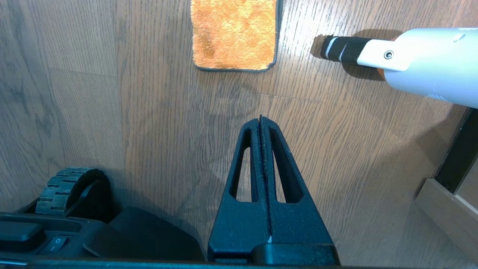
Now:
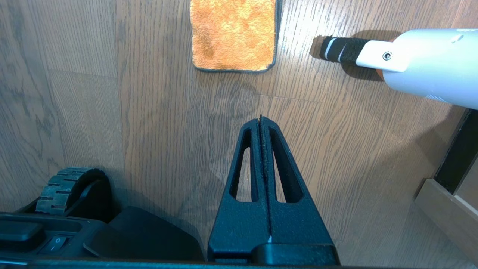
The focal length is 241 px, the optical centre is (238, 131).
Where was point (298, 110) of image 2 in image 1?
[299, 109]
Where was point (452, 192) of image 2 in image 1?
[452, 192]
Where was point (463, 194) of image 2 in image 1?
[464, 193]
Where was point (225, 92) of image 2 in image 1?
[225, 91]
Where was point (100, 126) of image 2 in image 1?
[100, 125]
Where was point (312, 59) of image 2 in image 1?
[313, 58]
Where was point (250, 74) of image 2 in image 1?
[251, 74]
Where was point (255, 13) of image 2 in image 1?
[256, 12]
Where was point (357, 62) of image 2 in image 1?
[358, 61]
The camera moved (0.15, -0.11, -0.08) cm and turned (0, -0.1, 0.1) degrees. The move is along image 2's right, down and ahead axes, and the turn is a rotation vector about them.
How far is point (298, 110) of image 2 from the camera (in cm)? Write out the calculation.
Same point in image 1: (299, 109)
Lens distortion: small
Corrected for the turn = (299, 109) rotated by (0, 0.1, -0.1) degrees = (299, 109)
Disparity in x = 299 - 298 = 1 px, too small to triangulate
Estimated depth ≈ 44.0 cm
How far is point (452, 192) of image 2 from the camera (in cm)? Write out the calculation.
Same point in image 1: (452, 192)
Lens distortion: too large to triangulate
Estimated depth ≈ 42.7 cm
